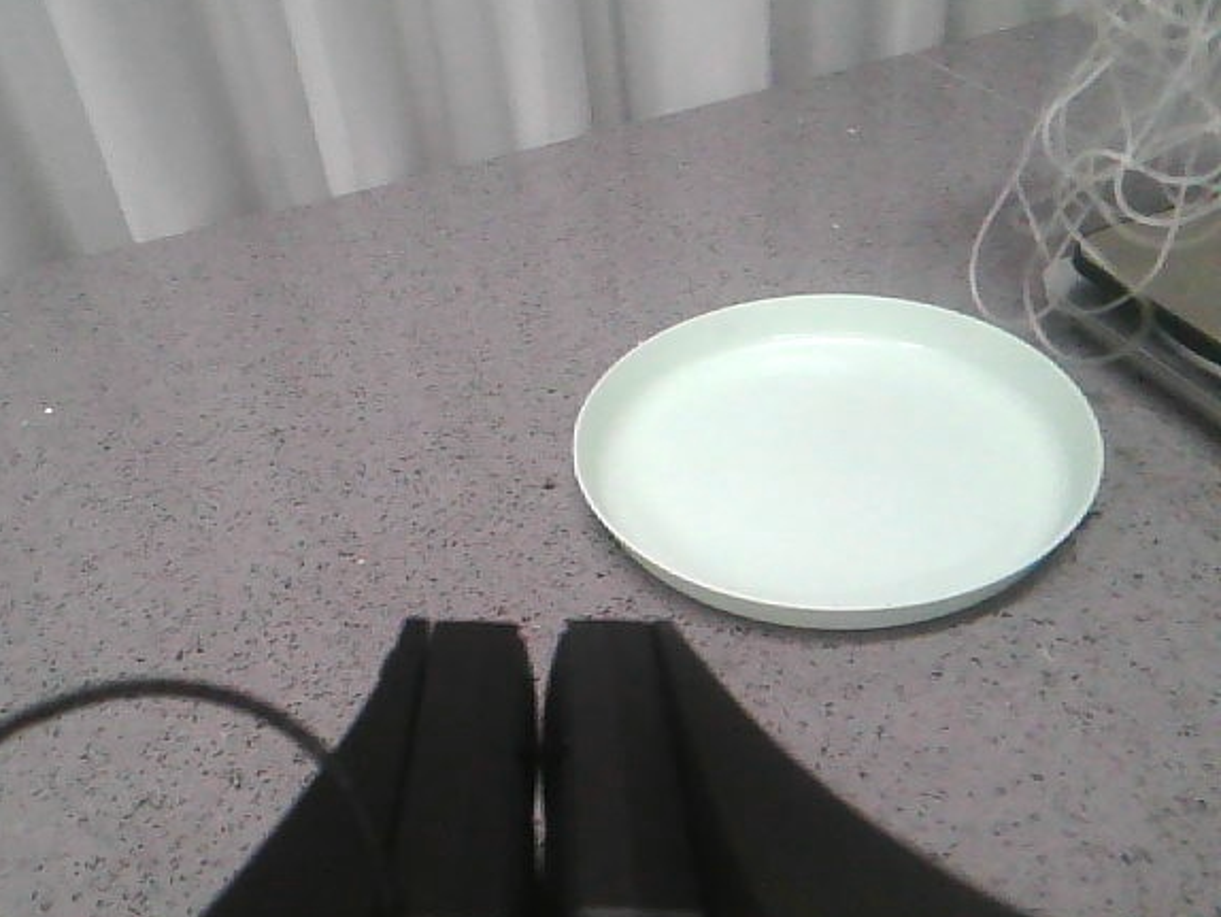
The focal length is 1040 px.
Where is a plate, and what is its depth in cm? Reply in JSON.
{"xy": [841, 454], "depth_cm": 40.3}
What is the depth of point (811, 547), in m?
0.37
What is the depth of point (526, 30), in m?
0.66
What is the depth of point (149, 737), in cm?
34.5
